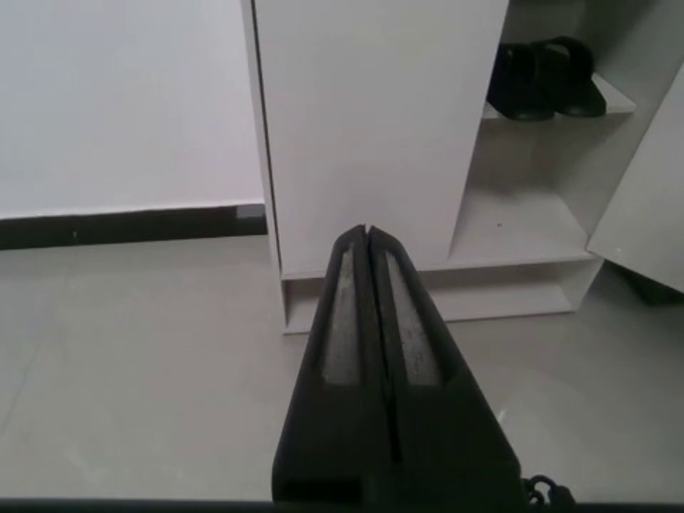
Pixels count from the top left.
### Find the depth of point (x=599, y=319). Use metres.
0.792

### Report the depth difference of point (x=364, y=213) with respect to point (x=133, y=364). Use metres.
-0.126

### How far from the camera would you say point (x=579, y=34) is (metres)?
0.706

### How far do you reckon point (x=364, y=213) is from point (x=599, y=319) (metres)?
0.487

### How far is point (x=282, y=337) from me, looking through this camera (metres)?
0.741

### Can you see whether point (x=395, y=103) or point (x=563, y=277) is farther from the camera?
point (x=563, y=277)

